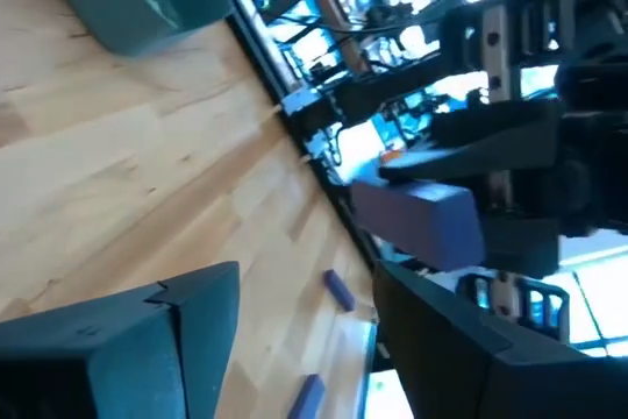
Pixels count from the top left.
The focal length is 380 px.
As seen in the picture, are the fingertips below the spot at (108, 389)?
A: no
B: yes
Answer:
A
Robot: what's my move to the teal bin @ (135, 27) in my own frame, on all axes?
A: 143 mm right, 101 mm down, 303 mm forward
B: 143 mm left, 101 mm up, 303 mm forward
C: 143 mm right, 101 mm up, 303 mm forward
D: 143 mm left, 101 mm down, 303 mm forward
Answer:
B
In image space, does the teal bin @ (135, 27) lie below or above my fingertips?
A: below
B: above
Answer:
B
